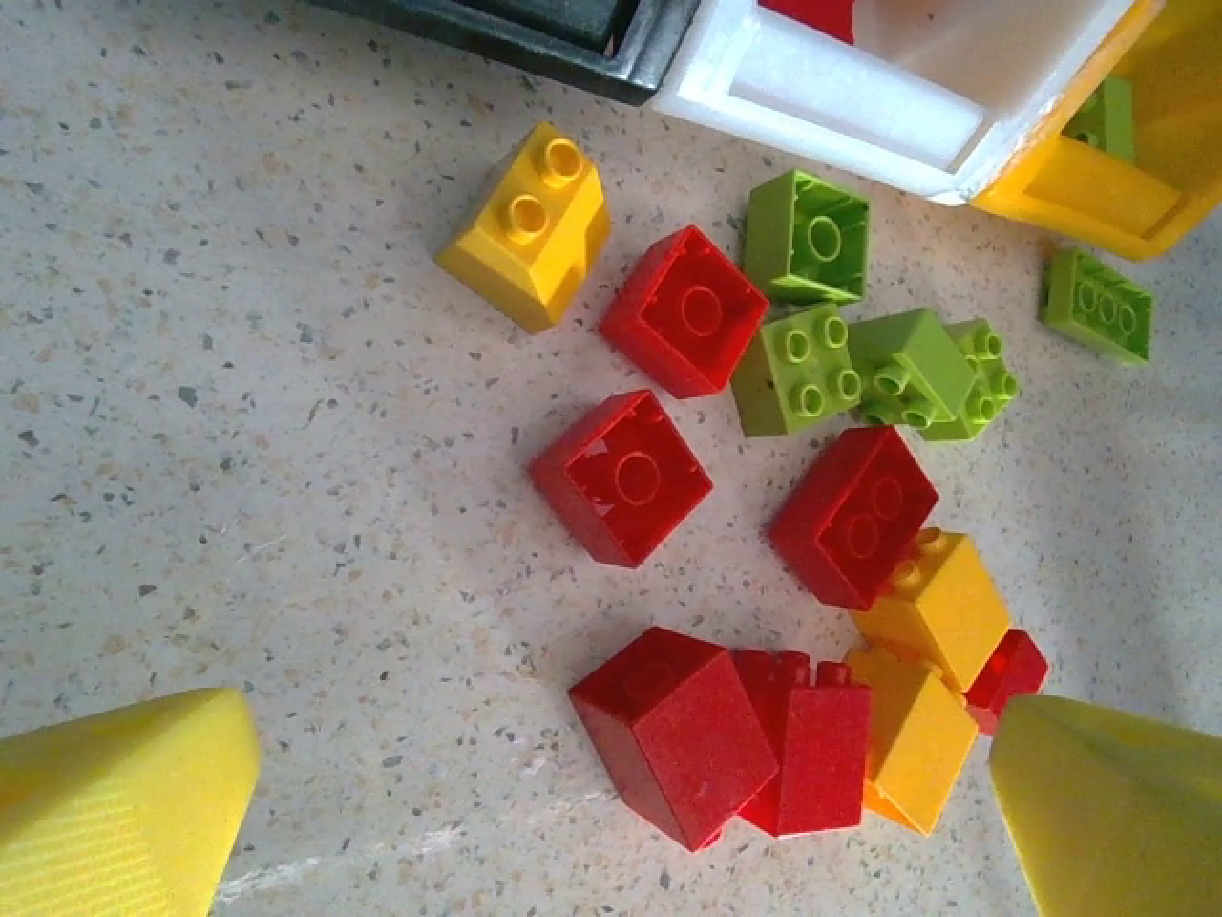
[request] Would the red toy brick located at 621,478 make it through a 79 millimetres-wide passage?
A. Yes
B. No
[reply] A.
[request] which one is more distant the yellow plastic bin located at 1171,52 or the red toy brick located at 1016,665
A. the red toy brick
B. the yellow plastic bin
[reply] B.
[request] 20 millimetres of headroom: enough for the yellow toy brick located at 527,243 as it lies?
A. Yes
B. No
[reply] B.
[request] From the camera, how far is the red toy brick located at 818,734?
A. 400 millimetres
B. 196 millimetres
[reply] B.
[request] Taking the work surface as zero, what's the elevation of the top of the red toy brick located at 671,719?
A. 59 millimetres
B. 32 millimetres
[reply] B.
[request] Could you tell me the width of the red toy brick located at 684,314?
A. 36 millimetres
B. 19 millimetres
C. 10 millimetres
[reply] A.
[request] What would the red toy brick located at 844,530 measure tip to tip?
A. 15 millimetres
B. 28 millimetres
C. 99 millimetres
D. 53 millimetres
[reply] D.
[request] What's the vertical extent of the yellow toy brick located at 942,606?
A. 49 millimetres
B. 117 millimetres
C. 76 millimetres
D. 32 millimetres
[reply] D.
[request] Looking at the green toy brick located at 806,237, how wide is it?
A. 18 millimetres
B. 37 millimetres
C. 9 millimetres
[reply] B.
